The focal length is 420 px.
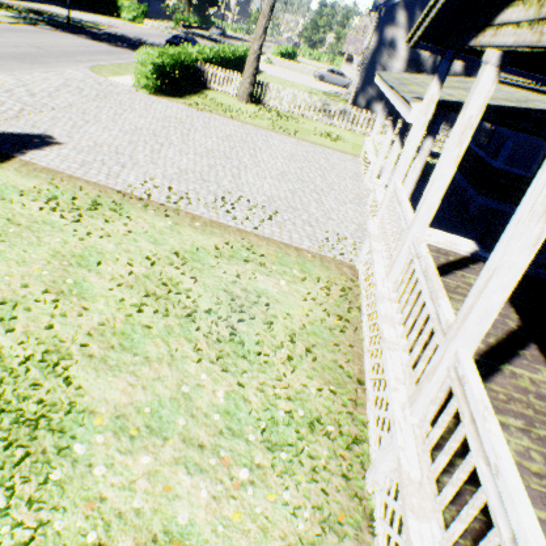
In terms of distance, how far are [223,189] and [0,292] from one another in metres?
6.21

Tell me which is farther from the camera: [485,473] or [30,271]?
[30,271]

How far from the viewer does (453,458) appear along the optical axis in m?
4.21

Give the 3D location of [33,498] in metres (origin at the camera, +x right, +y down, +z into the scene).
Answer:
(-2.10, 1.93, 3.86)

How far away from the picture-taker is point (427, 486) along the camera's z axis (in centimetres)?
371

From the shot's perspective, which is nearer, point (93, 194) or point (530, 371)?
point (530, 371)

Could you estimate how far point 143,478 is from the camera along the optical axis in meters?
4.27

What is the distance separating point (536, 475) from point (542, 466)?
0.61ft

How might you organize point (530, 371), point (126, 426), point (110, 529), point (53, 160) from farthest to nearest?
point (53, 160) → point (530, 371) → point (126, 426) → point (110, 529)

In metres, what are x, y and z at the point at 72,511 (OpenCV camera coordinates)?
(-1.75, 2.04, 3.87)

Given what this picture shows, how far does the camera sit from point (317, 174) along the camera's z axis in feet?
46.3

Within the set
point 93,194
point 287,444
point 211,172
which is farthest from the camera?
point 211,172

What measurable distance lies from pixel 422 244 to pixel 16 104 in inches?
501

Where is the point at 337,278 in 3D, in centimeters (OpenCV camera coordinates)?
(128, 5, 853)

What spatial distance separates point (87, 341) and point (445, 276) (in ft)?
19.2

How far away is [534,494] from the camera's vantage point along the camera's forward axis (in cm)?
414

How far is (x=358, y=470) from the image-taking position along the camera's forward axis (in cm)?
503

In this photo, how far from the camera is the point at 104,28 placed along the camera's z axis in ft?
113

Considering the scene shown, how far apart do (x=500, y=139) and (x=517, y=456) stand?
14917 mm

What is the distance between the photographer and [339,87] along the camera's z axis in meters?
43.2

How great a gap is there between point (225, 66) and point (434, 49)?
2309 cm

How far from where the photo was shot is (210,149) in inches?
526

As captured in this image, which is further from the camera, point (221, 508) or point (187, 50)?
point (187, 50)
